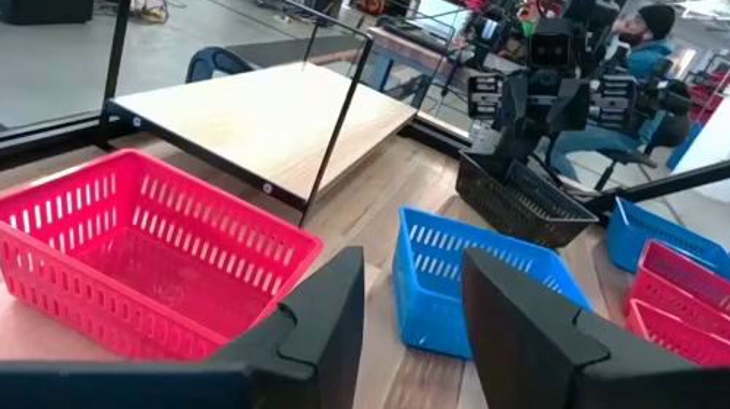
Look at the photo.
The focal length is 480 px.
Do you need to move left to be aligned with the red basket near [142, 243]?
Yes
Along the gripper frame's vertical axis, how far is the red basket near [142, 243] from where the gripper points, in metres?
Down: 0.094 m
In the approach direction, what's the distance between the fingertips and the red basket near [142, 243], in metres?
Approximately 0.201 m
